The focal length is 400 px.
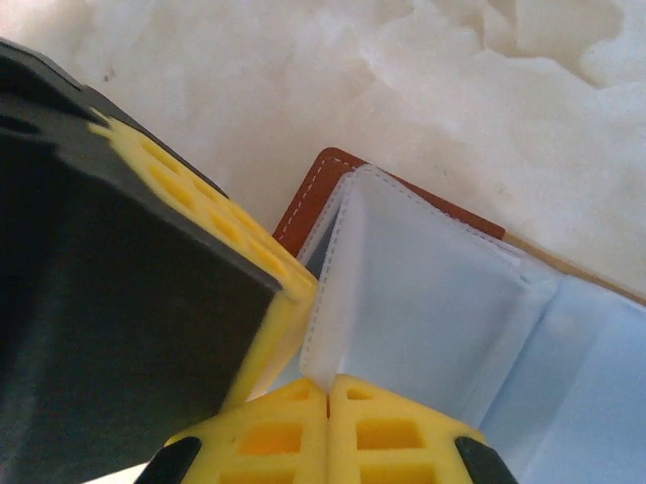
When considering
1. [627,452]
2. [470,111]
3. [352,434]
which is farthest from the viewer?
[470,111]

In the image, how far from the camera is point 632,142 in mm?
107

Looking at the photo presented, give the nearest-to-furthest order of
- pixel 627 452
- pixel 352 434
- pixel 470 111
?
1. pixel 352 434
2. pixel 627 452
3. pixel 470 111

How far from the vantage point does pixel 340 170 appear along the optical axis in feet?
0.402

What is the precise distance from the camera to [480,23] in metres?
0.123

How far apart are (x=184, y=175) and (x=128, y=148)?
1.7 centimetres

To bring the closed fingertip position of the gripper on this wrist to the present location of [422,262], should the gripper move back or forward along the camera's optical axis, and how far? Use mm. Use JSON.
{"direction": "forward", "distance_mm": 18}

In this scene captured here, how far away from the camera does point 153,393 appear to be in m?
0.063

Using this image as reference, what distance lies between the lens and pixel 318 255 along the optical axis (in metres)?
0.119

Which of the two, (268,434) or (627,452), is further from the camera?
(627,452)

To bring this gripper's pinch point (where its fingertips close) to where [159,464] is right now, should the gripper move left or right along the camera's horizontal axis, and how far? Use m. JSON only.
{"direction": "left", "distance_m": 0.024}

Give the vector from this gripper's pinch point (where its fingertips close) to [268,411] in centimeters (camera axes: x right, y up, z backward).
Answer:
(-1.1, 0.5, 2.1)

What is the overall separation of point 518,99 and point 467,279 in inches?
2.22

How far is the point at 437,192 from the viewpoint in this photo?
0.118 m

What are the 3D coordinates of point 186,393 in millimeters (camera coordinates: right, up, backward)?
(-23, -25, -66)

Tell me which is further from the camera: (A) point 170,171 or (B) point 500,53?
(B) point 500,53

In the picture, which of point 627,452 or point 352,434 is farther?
point 627,452

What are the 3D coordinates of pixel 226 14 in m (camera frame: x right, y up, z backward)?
(-0.036, 0.086, -0.146)

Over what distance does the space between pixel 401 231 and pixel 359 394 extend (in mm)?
50

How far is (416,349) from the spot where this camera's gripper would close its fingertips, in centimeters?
3.0

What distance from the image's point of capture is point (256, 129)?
0.135 meters

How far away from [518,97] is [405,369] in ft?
0.282

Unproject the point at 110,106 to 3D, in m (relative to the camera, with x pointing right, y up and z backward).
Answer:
(-0.044, 0.029, -0.081)

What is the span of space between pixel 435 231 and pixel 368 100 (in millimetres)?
49

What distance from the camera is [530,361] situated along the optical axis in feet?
0.335

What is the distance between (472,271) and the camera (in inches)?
4.25
